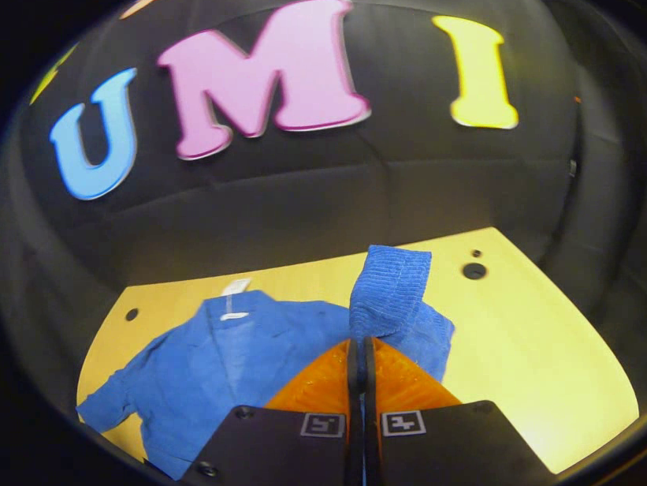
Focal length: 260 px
Please report the distance between the lens and the surface at (x=303, y=416). About 0.064 metres.
Of the surface at (x=296, y=259) and the blue jacket @ (x=218, y=354), which lies nearer to the camera? Closer: the blue jacket @ (x=218, y=354)
Need depth of the black cloth wall @ (x=319, y=188) from the camera. It's roughly 0.490 metres from the lens.
How far off is the yellow counter @ (x=541, y=361) from whoever took this picture? That's 0.213 metres.
